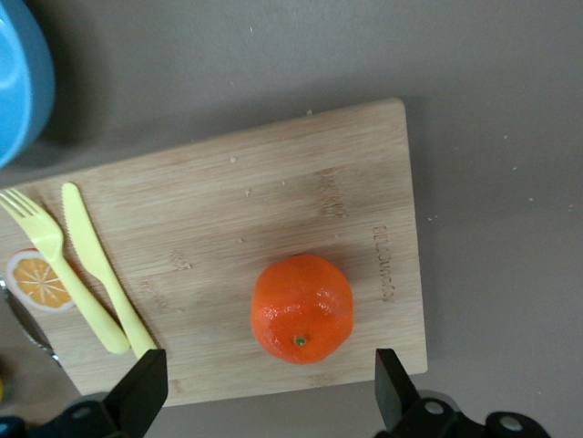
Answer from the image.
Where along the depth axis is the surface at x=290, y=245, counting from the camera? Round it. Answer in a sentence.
It's roughly 0.26 metres from the lens.
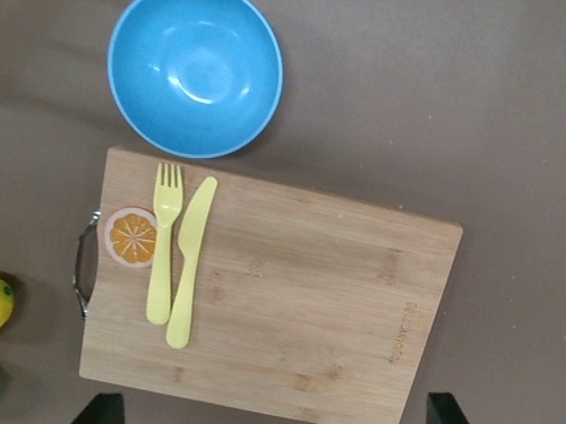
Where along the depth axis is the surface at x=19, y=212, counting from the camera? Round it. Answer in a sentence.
It's roughly 0.49 metres from the lens.
